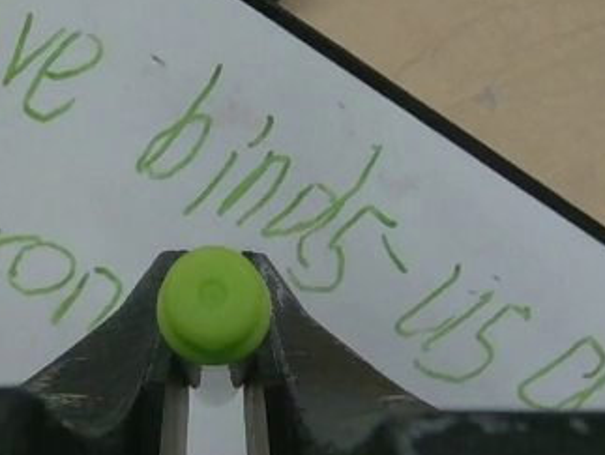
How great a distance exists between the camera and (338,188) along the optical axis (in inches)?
10.81

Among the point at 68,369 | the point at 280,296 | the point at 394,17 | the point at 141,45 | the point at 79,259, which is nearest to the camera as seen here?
the point at 68,369

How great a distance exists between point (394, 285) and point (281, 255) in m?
0.04

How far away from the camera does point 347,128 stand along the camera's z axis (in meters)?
0.27

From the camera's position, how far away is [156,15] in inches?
10.04

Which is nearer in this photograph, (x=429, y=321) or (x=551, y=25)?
(x=429, y=321)

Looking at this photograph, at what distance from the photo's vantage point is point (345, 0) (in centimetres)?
50.9

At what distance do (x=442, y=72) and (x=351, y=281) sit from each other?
0.860ft

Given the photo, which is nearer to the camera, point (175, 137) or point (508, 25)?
point (175, 137)

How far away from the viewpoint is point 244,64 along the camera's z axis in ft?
0.86

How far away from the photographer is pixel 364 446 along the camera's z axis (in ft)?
0.14

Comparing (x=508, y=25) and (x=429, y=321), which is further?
(x=508, y=25)

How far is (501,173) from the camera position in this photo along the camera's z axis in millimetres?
280

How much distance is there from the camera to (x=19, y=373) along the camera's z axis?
0.29 meters

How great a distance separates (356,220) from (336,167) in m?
0.02

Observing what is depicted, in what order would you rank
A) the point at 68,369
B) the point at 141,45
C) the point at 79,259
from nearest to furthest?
the point at 68,369 → the point at 141,45 → the point at 79,259

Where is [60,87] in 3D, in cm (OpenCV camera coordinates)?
(-8.9, -5.2, 26.1)

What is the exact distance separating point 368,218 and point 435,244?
28 millimetres

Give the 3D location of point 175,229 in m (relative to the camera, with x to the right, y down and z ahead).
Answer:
(-0.048, 0.001, 0.276)

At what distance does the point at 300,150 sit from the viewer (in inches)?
10.64

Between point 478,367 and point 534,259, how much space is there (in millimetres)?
48

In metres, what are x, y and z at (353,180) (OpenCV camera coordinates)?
(0.018, -0.017, 0.274)

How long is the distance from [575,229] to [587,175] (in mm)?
226
